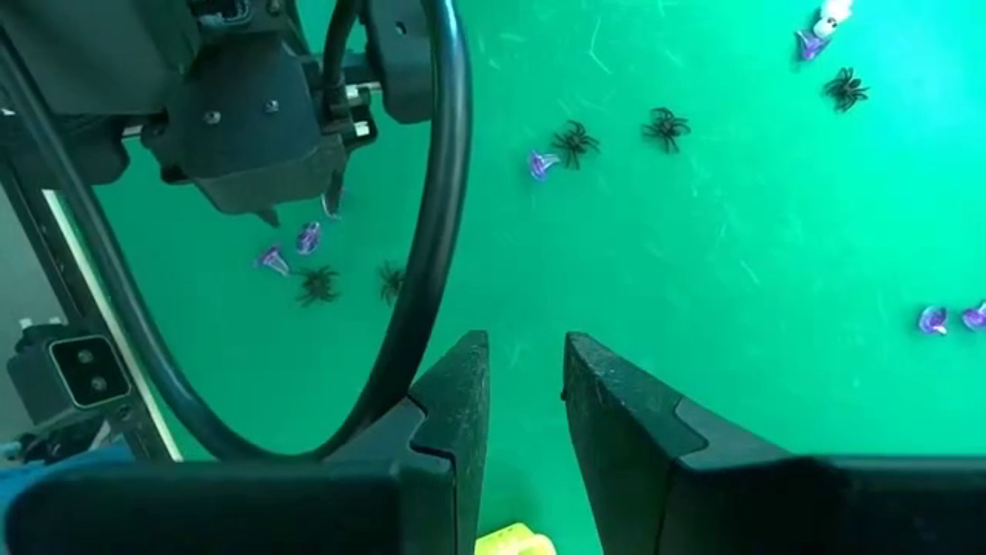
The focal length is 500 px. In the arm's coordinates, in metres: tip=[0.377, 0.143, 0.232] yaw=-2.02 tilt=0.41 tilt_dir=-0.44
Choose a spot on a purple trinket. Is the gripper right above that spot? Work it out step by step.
Purple trinket: pixel (932, 315)
Where the gripper would land: (507, 319)
Offset right in the image: about 0.314 m
Offset up in the image: about 0.003 m
Image right, in the arm's axes = (cos(yaw), sin(yaw)) = (cos(-2.02), sin(-2.02)) = (-0.434, -0.901)
Image up, in the arm's axes = (-sin(yaw), cos(yaw)) = (0.901, -0.434)
Move = offset right * image right + offset up * image up = 0.314 * (-0.434, -0.901) + 0.003 * (0.901, -0.434) = (-0.134, -0.284) m
New position = tip + move = (0.377, 0.143) + (-0.134, -0.284) = (0.243, -0.141) m
Length of the move = sqrt((-0.134)^2 + (-0.284)^2) = 0.314 m
Lined up (within 0.02 m)? 0.314 >= 0.02, so no
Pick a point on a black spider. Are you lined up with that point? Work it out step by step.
Black spider: pixel (666, 128)
Where the gripper would land: (507, 319)
Offset right in the image: about 0.114 m
Offset up in the image: about 0.136 m
Image right, in the arm's axes = (cos(yaw), sin(yaw)) = (cos(-2.02), sin(-2.02)) = (-0.434, -0.901)
Image up, in the arm's axes = (-sin(yaw), cos(yaw)) = (0.901, -0.434)
Move = offset right * image right + offset up * image up = 0.114 * (-0.434, -0.901) + 0.136 * (0.901, -0.434) = (0.073, -0.162) m
New position = tip + move = (0.377, 0.143) + (0.073, -0.162) = (0.450, -0.019) m
Length of the move = sqrt(0.073^2 + (-0.162)^2) = 0.178 m
Lined up (within 0.02 m)? 0.178 >= 0.02, so no
